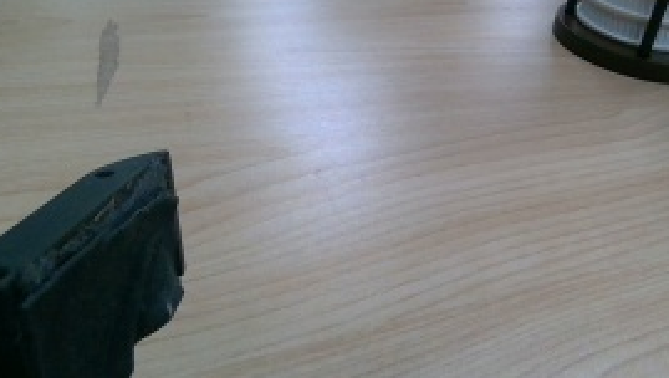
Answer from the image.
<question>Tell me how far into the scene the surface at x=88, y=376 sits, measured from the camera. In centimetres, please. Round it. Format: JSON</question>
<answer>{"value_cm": 7}</answer>
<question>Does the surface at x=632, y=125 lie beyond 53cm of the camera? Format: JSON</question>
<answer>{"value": false}</answer>
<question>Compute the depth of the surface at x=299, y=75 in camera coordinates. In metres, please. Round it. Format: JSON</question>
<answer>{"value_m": 0.27}</answer>
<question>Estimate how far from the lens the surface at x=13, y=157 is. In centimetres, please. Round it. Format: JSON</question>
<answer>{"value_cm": 21}</answer>
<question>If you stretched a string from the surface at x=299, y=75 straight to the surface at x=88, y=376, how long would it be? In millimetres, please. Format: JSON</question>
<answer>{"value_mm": 218}</answer>
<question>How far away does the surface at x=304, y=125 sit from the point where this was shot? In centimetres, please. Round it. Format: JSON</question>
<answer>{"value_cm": 24}</answer>
